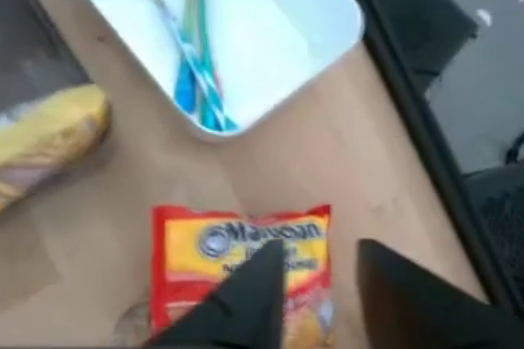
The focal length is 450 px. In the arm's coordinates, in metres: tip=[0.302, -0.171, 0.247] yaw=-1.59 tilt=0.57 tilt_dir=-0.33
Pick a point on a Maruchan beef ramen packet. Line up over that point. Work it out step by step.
Maruchan beef ramen packet: at (205, 241)
Where the gripper would land: (228, 260)
Offset right in the image: about -0.021 m
Offset up in the image: about 0.012 m
Image right, in the arm's axes = (cos(yaw), sin(yaw)) = (cos(-1.59), sin(-1.59)) = (-0.019, -1.000)
Image up, in the arm's axes = (-sin(yaw), cos(yaw)) = (1.000, -0.019)
Move = offset right * image right + offset up * image up = -0.021 * (-0.019, -1.000) + 0.012 * (1.000, -0.019) = (0.012, 0.021) m
Goal = tip + move = (0.302, -0.171) + (0.012, 0.021) = (0.314, -0.150) m
Length of the move = sqrt(0.012^2 + 0.021^2) = 0.024 m
Already lined up (within 0.02 m)? 0.024 >= 0.02, so no
